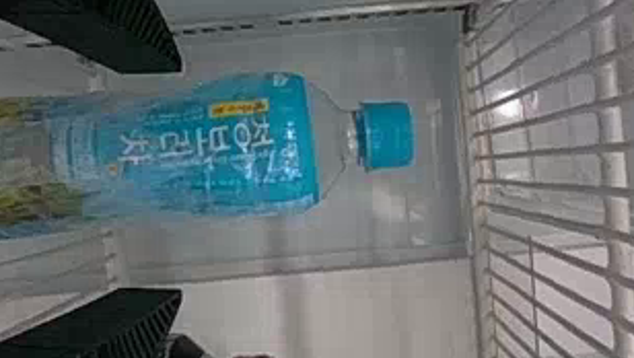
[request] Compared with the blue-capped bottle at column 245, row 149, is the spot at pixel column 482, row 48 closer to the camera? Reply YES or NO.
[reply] NO
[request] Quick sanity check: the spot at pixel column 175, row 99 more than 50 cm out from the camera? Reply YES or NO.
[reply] NO
